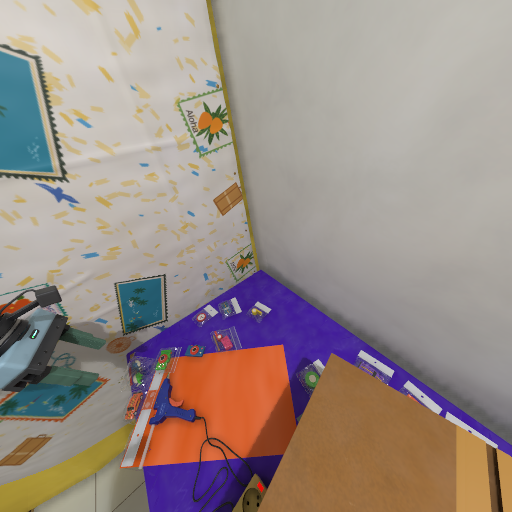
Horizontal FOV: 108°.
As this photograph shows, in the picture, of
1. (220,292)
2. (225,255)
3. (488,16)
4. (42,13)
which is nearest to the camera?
(488,16)

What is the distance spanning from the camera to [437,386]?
18.57 inches

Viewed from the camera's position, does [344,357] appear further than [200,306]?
No

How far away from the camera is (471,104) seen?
9.48 inches

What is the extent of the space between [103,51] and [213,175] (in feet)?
1.130

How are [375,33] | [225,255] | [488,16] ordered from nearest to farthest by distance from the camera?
[488,16] < [375,33] < [225,255]

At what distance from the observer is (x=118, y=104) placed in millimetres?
439

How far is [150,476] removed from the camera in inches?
15.97

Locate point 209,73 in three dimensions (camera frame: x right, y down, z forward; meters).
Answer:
(-0.132, -0.520, 0.522)

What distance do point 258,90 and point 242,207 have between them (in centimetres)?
37.4

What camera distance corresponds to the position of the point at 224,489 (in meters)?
0.376

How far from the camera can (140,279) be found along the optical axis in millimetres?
631

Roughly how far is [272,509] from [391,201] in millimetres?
484

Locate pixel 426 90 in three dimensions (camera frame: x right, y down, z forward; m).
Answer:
(0.246, -0.239, 0.265)

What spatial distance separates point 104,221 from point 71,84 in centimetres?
29.4

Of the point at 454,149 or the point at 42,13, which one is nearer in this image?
the point at 454,149

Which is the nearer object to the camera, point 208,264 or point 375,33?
point 375,33

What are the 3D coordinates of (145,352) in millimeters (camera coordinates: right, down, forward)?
(-391, 342, 649)

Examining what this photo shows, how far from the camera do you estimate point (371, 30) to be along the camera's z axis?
0.280 meters

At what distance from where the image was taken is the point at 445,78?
248 millimetres

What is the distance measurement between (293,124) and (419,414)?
585 mm

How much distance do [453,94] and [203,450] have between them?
79.6cm

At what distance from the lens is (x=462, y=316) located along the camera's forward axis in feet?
1.174
